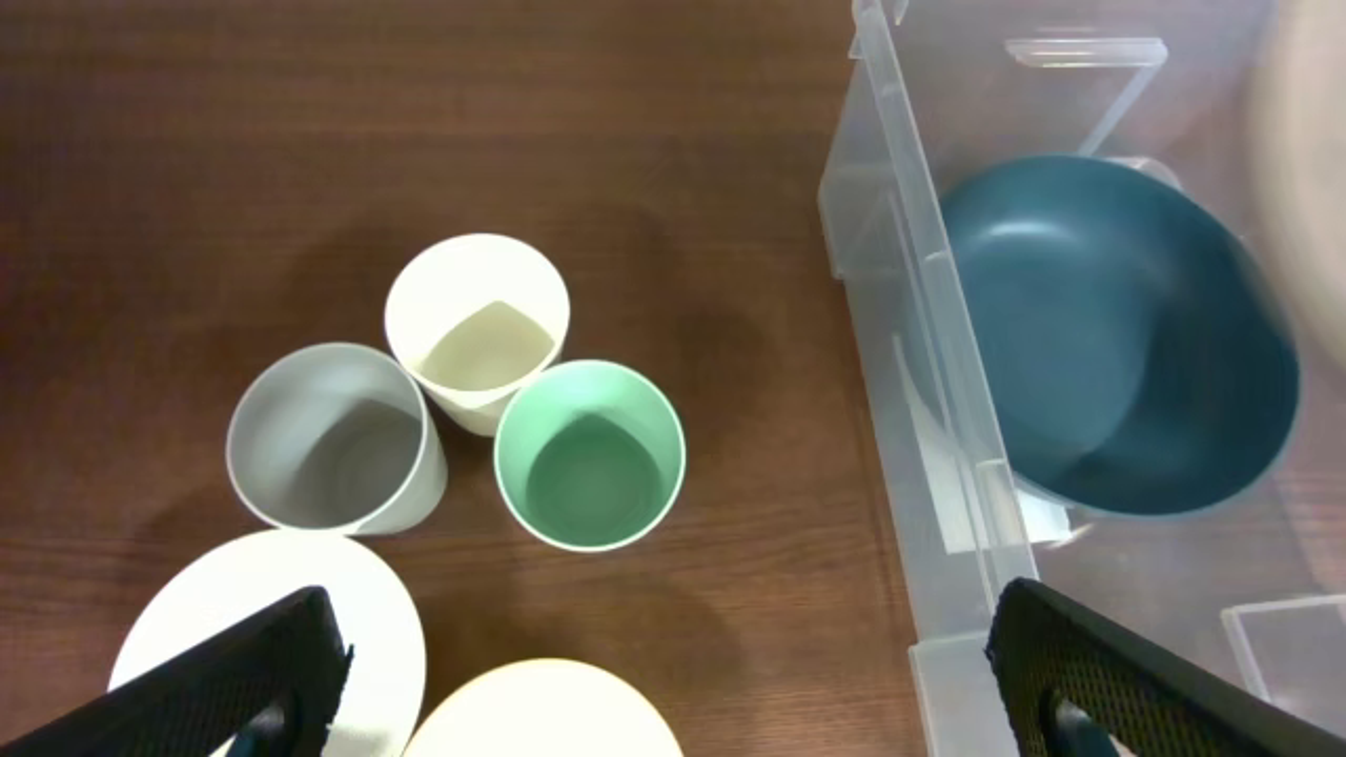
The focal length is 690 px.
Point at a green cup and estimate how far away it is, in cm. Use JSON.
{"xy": [592, 448], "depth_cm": 35.2}
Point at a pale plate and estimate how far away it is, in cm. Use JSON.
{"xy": [268, 564], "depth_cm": 28.9}
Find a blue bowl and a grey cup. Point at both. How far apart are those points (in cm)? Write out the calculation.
Blue bowl: at (1138, 354), depth ≈ 38.7 cm
Grey cup: at (339, 469), depth ≈ 33.5 cm
Offset across the image ≈ 43.4 cm
Depth offset = 38.7 − 33.5 = 5.2 cm
Total distance = √(offset across the image² + depth offset²) = √(43.4² + 5.2²) = 43.7 cm
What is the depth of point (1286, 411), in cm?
32.3
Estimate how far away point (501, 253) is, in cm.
30.9
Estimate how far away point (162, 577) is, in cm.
32.0
